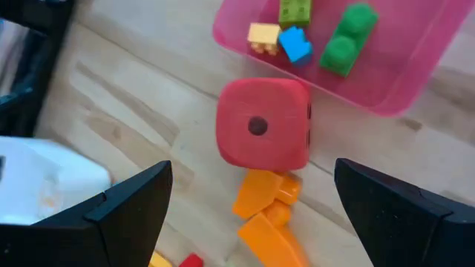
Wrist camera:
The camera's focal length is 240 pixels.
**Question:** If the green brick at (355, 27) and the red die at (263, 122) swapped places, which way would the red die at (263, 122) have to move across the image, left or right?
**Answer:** right

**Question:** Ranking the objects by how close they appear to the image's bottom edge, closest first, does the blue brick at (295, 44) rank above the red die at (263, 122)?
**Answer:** no

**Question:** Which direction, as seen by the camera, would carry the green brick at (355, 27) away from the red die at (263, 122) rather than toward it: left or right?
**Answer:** right

